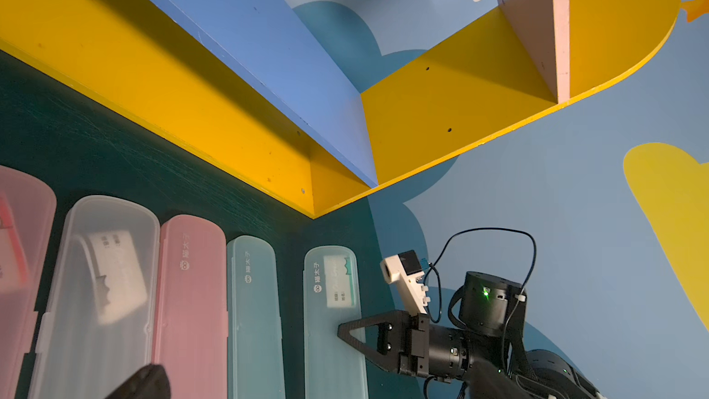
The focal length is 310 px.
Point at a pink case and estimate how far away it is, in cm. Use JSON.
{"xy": [190, 347], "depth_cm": 29.5}
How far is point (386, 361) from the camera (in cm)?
36.6
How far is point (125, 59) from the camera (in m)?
0.348
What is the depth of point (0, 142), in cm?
24.4
